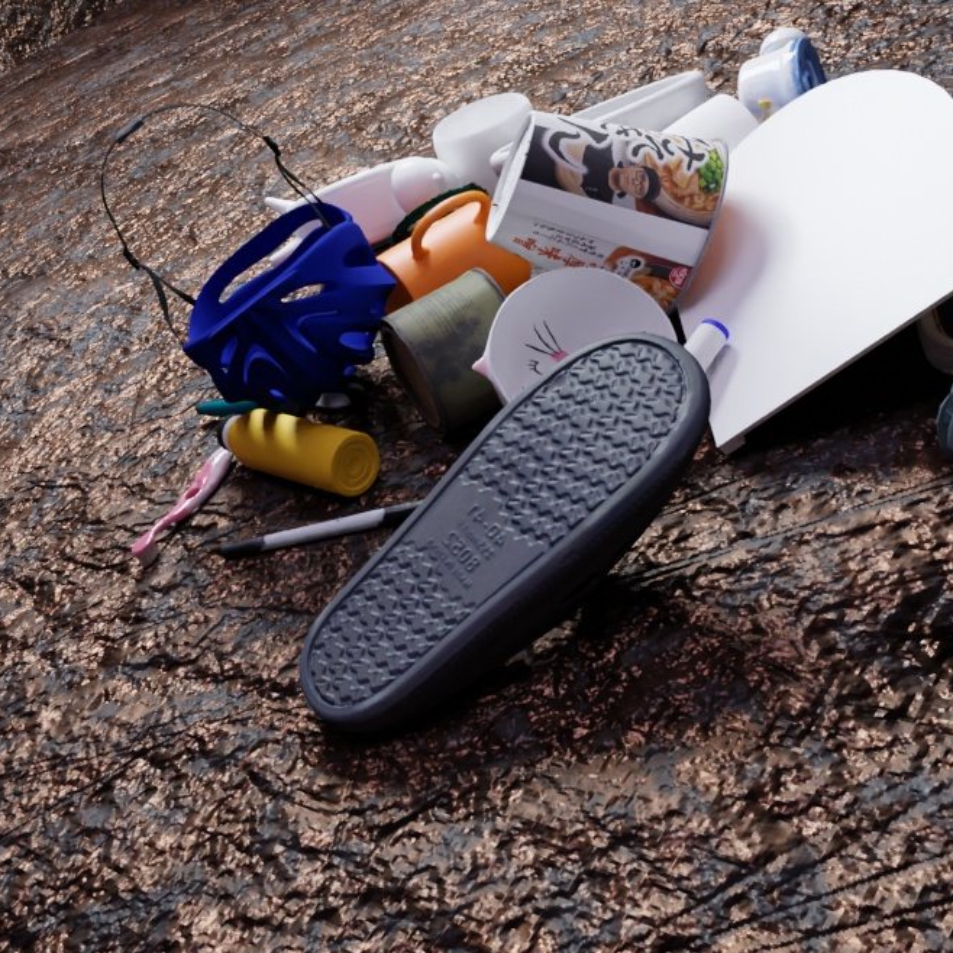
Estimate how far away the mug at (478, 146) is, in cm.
120.7
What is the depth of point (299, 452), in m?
0.90
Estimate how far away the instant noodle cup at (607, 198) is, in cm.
86.2
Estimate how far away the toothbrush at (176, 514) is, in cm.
94.9
